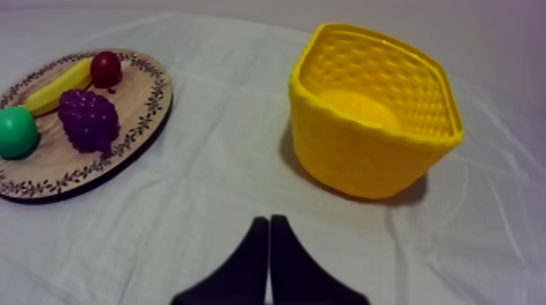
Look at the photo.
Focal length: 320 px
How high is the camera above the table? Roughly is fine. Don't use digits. twenty-six centimetres
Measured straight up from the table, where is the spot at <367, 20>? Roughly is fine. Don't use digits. five centimetres
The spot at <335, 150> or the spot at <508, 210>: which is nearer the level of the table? the spot at <508, 210>
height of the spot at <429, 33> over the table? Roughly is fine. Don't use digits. seven centimetres
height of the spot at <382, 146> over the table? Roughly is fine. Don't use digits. nine centimetres
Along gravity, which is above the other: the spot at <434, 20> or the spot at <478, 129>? the spot at <434, 20>
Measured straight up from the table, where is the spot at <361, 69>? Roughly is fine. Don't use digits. five centimetres
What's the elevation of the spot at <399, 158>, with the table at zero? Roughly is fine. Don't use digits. eight centimetres
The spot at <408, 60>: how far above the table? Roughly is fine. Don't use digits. nine centimetres
